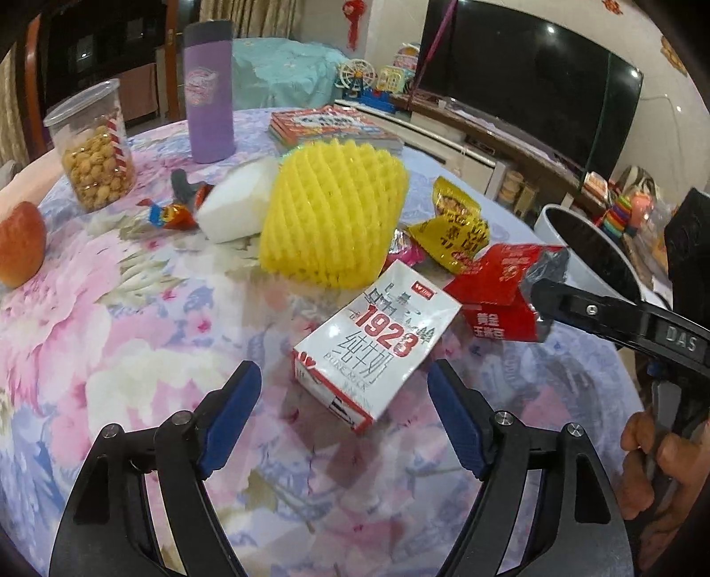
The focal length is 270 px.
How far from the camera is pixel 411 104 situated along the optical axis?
3.906 ft

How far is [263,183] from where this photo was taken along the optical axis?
17.9 cm

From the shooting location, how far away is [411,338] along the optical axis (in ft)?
0.416

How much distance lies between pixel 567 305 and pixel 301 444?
0.485ft

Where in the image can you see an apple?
[18, 244]

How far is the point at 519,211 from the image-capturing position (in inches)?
42.62

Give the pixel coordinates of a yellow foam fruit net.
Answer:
(333, 218)

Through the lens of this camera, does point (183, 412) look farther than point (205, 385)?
No

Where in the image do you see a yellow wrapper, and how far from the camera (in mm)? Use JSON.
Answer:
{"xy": [453, 231], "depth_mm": 176}

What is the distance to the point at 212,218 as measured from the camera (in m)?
0.168

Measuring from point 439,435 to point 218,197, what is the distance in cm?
20.3

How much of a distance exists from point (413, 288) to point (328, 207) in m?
0.062

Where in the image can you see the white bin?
(586, 253)

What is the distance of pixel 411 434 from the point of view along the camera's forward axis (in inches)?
4.78

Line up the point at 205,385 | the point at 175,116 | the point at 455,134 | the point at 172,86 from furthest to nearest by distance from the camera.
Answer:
the point at 175,116 → the point at 172,86 → the point at 455,134 → the point at 205,385

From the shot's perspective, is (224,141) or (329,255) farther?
(224,141)

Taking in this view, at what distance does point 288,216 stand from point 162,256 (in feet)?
0.396

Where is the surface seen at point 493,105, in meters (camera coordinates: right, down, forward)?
(0.772, -0.946, 0.991)

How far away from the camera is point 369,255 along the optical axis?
0.134m

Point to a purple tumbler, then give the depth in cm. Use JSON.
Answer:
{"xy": [209, 93], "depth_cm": 22.7}

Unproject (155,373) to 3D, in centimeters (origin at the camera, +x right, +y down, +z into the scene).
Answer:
(-10.4, 4.5, 12.3)

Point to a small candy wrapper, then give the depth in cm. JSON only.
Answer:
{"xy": [175, 213], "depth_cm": 18.0}

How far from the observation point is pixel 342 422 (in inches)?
4.84
